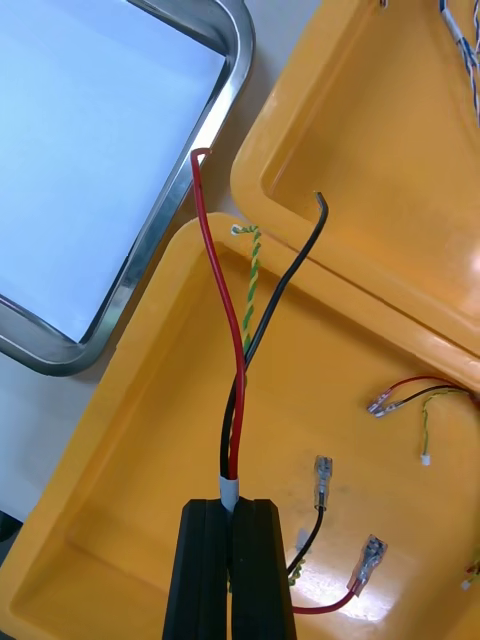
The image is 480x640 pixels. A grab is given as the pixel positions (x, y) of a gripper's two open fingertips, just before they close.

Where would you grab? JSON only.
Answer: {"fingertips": [[277, 240], [318, 273]]}

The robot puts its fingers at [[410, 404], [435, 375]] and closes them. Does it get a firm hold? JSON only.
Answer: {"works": false, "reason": "slips"}

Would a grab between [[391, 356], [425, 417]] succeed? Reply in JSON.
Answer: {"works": true}

